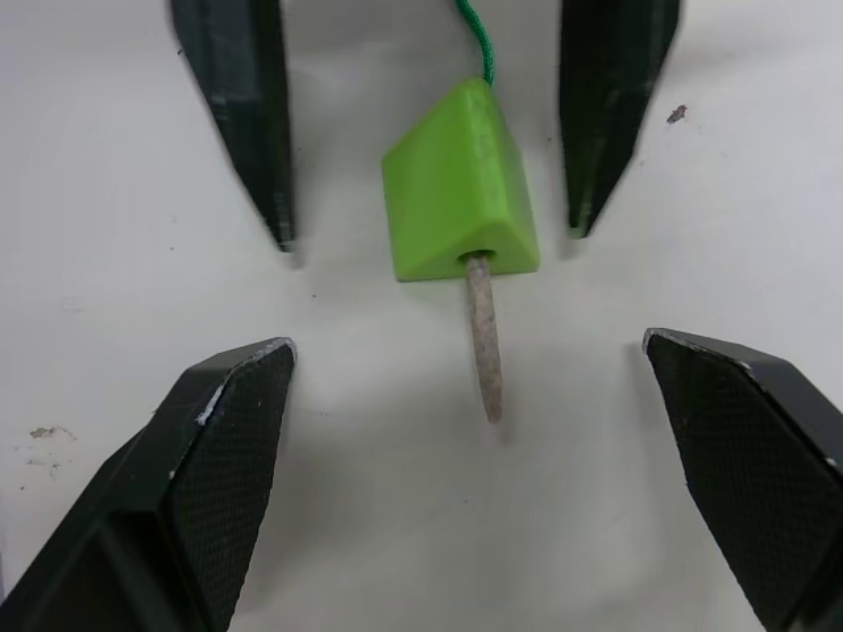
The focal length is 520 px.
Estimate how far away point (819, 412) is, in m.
0.06
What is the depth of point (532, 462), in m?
0.10
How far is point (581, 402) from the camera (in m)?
0.11
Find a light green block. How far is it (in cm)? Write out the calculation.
Position in the image: (455, 183)
Edge pixels: (446, 97), (465, 253)
Span in pixels = sqrt((465 - 446)^2 + (253 - 97)^2) = 157 px
True span ≈ 2.9 cm
Depth = focal length * true span / span in pixels = 520 * 2.9 / 157 = 9.6 cm
